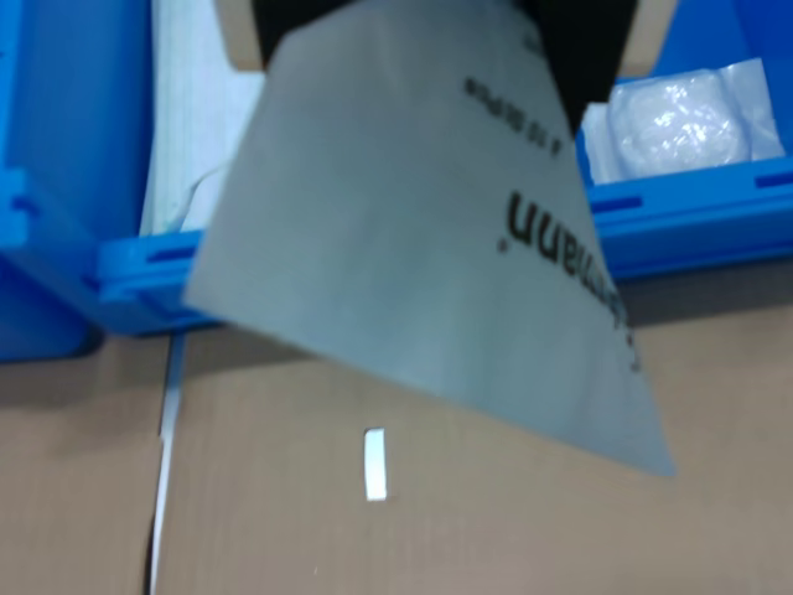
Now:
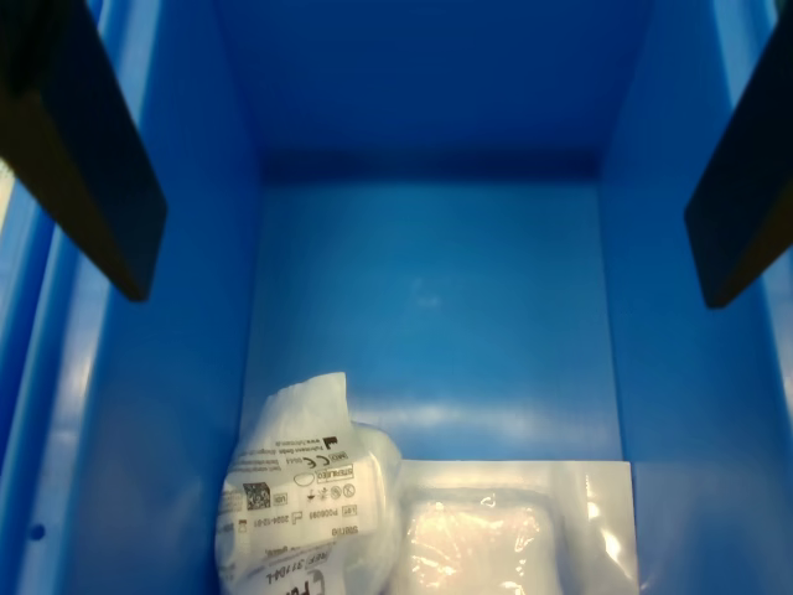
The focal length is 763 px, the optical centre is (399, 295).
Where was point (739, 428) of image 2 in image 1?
out of view
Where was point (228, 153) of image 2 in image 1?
out of view
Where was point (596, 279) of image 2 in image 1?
out of view
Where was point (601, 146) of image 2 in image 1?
out of view
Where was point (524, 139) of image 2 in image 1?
out of view
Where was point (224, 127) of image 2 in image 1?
out of view
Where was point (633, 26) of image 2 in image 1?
out of view
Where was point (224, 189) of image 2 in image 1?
out of view
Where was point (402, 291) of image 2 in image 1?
out of view
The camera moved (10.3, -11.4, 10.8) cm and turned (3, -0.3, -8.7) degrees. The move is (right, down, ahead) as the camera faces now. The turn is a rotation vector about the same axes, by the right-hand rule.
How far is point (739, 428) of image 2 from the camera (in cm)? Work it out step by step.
Same point in image 1: out of view, so can't triangulate
Estimated depth ~ 17.0 cm
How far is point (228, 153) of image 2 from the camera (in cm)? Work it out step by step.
Same point in image 1: out of view, so can't triangulate
Estimated depth ~ 24.6 cm
